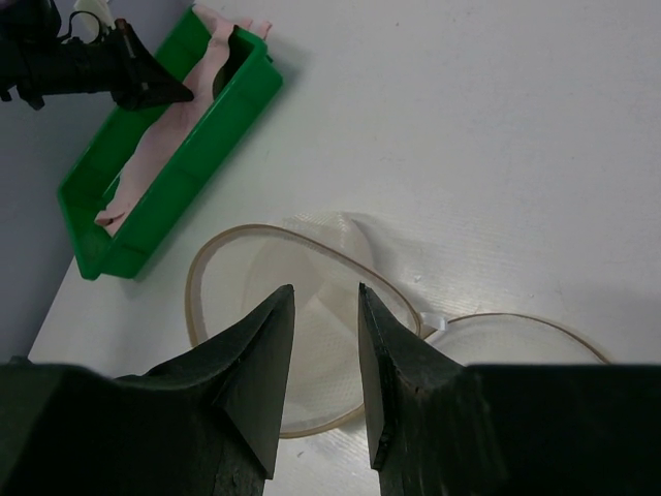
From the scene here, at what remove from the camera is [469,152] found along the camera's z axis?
34.7 cm

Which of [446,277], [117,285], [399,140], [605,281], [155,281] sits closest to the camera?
[605,281]

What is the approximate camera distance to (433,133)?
1.226ft

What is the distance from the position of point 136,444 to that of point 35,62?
0.563 m

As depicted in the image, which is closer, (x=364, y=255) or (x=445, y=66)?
(x=364, y=255)

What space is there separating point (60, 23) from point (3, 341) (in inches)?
19.98

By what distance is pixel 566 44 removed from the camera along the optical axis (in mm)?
333

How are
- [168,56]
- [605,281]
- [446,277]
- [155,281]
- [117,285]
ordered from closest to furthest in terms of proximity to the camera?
1. [605,281]
2. [446,277]
3. [155,281]
4. [117,285]
5. [168,56]

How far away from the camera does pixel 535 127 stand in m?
0.323

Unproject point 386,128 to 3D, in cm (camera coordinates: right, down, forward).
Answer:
(4.8, -11.7, 40.5)

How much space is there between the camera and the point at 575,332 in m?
0.261

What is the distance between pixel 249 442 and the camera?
0.086 m

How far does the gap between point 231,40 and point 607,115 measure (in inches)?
17.68

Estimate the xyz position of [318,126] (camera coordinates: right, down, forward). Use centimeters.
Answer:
(-2.3, -13.5, 46.1)

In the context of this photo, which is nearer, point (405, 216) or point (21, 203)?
point (405, 216)

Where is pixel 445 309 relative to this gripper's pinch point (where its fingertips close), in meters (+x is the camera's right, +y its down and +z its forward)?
(0.087, 0.030, 0.163)

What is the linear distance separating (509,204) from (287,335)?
238 millimetres

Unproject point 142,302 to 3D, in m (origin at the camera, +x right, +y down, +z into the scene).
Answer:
(-0.259, 0.074, 0.531)

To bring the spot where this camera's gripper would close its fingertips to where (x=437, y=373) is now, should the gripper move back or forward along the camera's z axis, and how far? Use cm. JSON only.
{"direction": "back", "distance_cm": 7.7}

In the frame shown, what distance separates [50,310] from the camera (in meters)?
0.660

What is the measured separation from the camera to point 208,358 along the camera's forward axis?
0.272 feet

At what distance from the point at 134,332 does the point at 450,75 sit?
1.566ft

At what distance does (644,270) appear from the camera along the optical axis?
0.252 m

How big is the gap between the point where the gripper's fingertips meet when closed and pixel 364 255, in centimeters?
21.3

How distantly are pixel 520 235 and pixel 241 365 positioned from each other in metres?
0.271

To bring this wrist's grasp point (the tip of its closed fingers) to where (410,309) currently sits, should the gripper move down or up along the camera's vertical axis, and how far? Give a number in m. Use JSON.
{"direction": "down", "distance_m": 0.030}

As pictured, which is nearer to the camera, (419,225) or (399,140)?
(419,225)
